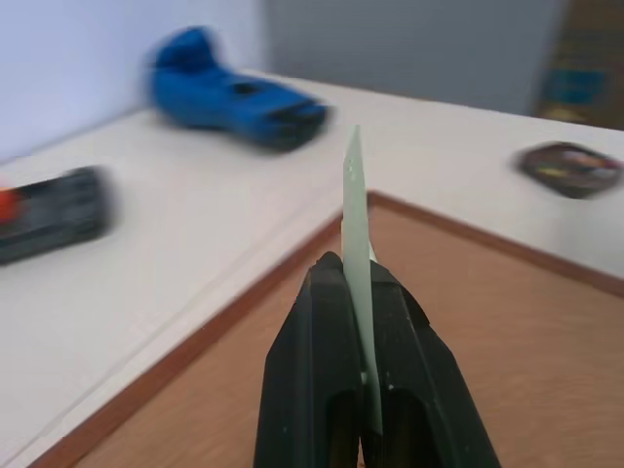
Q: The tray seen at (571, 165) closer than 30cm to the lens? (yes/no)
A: no
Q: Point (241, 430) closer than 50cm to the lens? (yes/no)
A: yes
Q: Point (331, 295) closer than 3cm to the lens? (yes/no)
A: no
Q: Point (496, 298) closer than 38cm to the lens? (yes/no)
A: yes
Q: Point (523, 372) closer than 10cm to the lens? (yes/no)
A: no
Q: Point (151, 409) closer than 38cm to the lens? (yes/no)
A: yes
